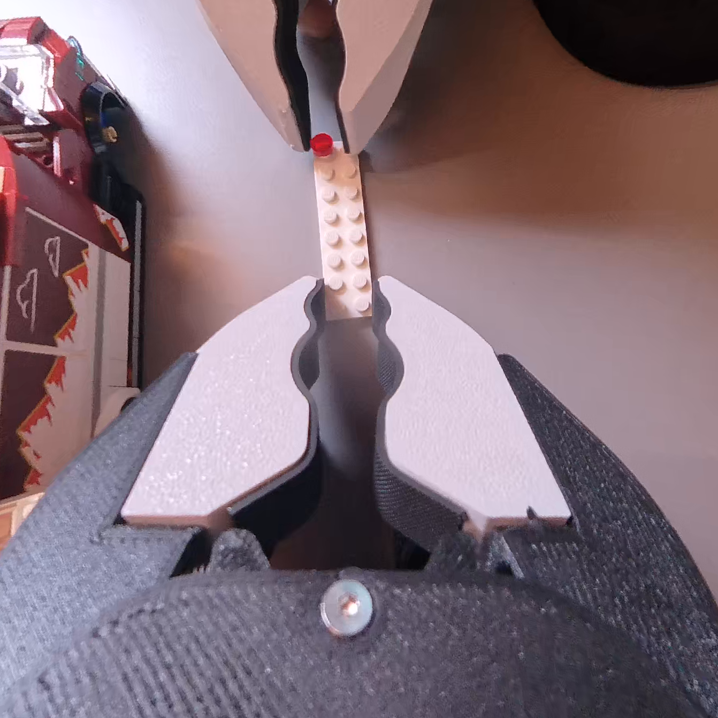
The distance between the lens and point (555, 308) is 0.146 m.
Point (170, 462) and point (7, 272) are 0.059 m apart.
In camera coordinates, point (140, 145) has a depth of 0.151 m.
From the lens, point (122, 402) is about 0.128 m away.
From the lens, point (35, 173) is about 0.098 m away.
The distance from the camera to point (7, 272) comes out to 0.089 m.
The segment joining point (140, 145) and point (122, 402) has a length of 0.096 m.
